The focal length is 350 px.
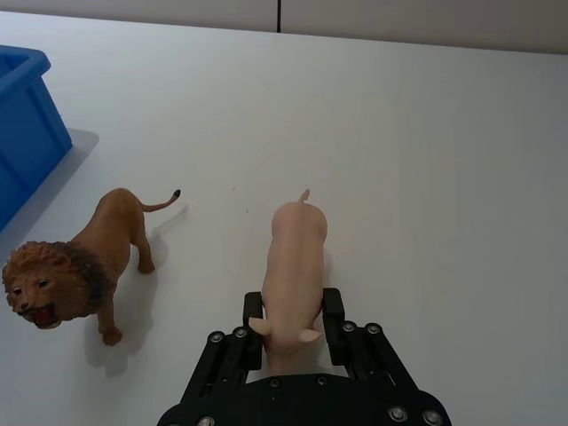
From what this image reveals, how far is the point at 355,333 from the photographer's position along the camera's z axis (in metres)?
0.146

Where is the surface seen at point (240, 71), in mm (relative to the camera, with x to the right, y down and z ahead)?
(-45, -153, 375)

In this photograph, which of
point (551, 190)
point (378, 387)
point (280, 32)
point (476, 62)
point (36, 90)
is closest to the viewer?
point (378, 387)

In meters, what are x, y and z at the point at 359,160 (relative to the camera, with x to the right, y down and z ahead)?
(0.063, -0.043, 0.282)

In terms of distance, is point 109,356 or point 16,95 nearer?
point 109,356

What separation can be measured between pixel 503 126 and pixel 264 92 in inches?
8.93

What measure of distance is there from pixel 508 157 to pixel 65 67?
0.444m

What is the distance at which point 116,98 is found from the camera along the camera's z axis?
334mm

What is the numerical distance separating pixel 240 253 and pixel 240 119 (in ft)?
0.479

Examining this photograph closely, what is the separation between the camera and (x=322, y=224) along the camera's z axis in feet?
0.594

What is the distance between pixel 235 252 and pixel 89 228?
0.279ft

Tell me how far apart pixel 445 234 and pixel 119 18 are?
0.484 metres

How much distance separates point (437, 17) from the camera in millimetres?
410

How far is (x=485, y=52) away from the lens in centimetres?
41.9

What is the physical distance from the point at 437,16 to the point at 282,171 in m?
0.305

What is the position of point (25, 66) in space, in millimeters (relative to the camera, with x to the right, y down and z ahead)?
(-166, -95, 223)

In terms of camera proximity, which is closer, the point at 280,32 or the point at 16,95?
the point at 16,95

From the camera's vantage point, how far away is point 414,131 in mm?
309

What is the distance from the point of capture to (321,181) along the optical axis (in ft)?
0.869

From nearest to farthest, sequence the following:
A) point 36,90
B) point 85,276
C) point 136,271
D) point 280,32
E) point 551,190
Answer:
point 85,276
point 136,271
point 36,90
point 551,190
point 280,32

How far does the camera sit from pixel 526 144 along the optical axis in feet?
0.987

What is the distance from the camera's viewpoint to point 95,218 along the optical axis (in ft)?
0.562

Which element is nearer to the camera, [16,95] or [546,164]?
[16,95]
